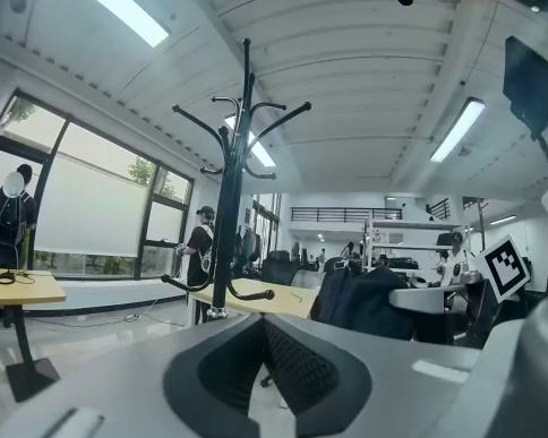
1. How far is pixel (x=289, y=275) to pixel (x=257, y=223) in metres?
~2.94 m
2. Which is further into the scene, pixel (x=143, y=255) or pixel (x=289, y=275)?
Pixel (x=143, y=255) is more distant.
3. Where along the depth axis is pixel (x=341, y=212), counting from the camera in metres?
Estimated at 5.08 m.
